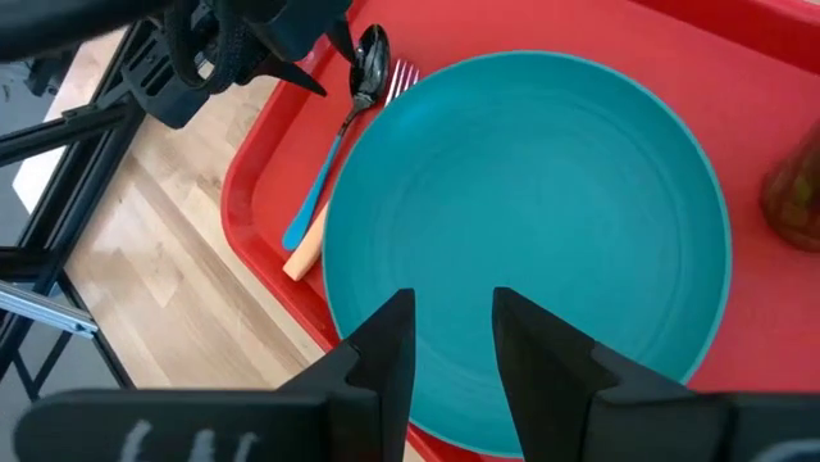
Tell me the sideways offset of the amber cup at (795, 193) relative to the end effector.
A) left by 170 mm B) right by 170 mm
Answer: B) right by 170 mm
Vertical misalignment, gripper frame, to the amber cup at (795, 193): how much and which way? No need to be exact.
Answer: up by 6 mm
